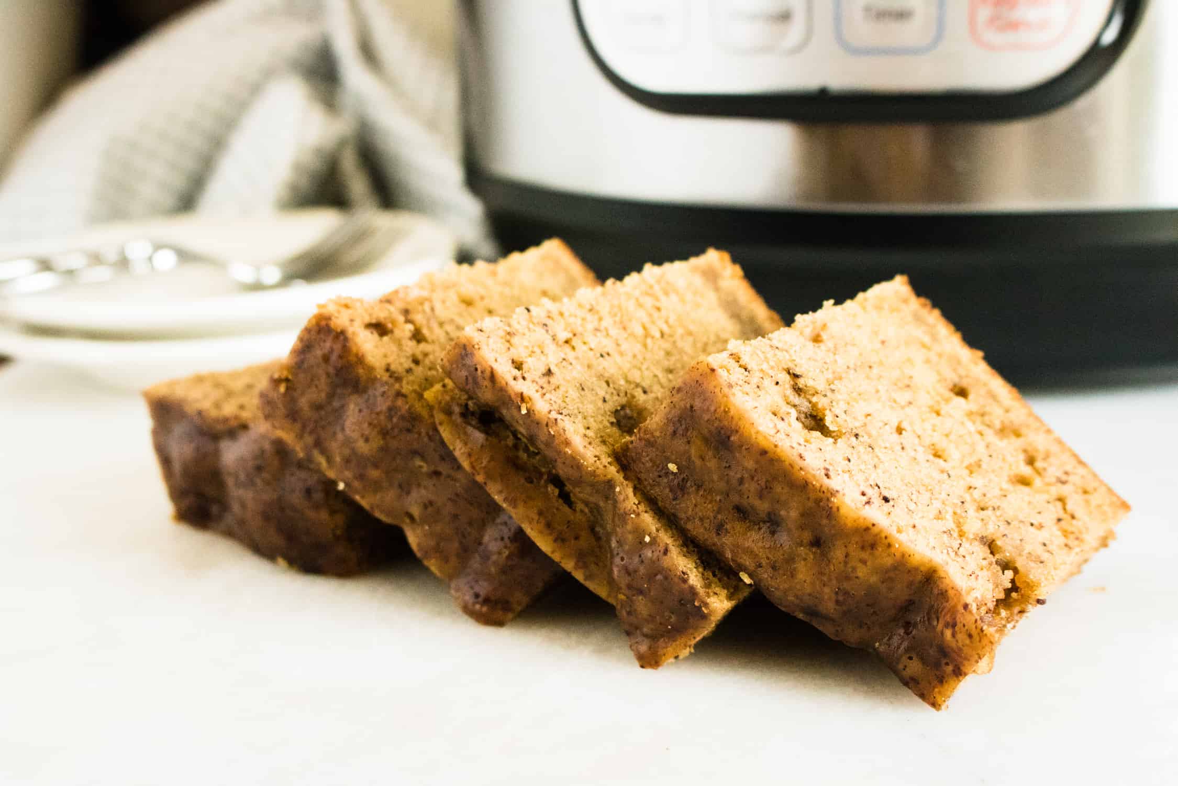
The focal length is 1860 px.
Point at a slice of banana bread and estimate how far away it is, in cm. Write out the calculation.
Location: (875, 483)
Edge pixels: (674, 391), (1073, 571)
Size in the image = √((1073 − 674)² + (571 − 391)²) = 438 px
Real size ≈ 8.3 cm
Depth = focal length × real size / size in the image = 1860 × 8.3 / 438 = 35.2 cm
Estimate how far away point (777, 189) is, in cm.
46.4
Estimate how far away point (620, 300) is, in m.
0.40
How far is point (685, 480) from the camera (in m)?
0.35
